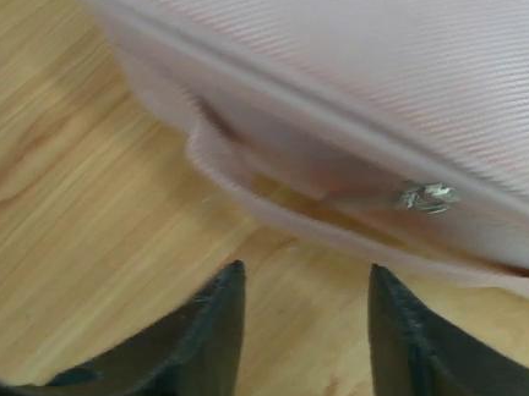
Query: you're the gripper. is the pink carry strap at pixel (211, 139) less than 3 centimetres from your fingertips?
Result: no
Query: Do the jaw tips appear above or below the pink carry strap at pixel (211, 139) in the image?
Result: below
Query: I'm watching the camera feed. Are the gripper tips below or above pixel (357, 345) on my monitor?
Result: above
